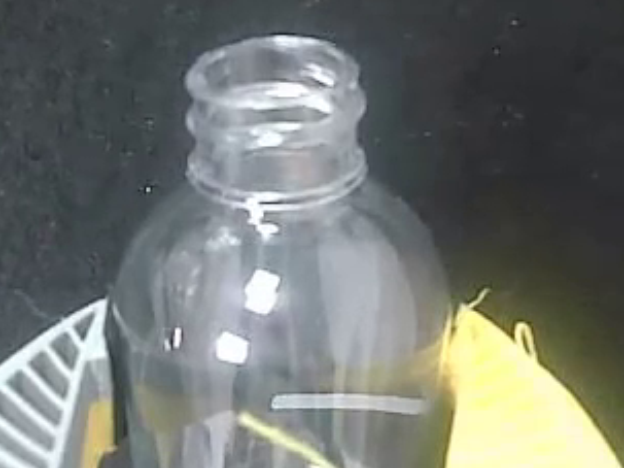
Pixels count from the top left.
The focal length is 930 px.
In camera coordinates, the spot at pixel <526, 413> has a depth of 0.11 meters.
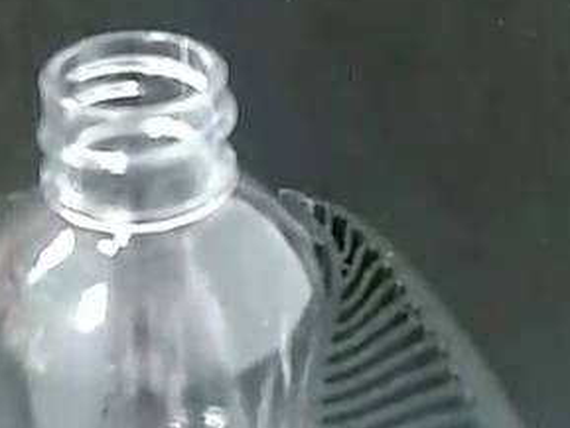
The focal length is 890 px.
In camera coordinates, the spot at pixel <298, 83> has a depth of 0.28 meters.
